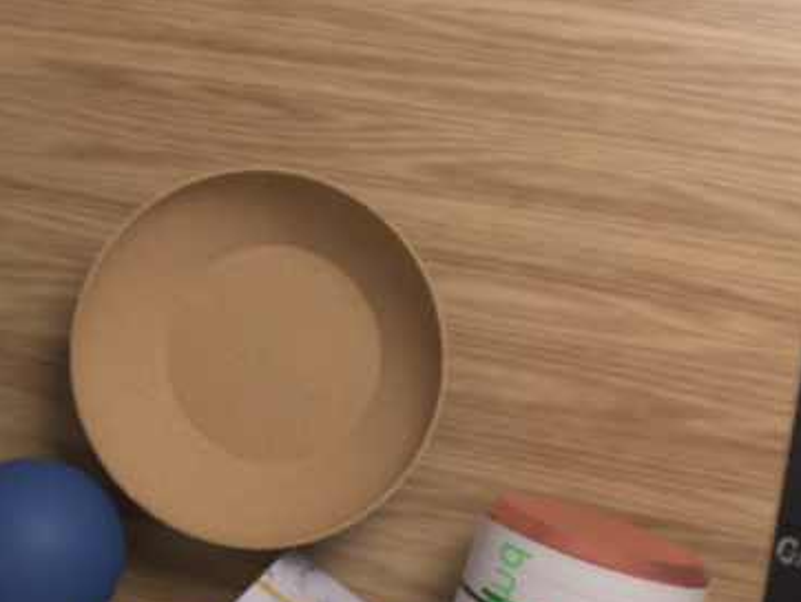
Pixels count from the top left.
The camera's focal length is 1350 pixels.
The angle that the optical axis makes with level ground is 84°.
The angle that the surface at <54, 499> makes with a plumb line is 33°.
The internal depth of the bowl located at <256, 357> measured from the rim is 2.3 centimeters.
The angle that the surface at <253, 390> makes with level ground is 0°.
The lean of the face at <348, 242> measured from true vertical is 52°.
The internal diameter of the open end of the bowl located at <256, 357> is 10.9 centimeters.
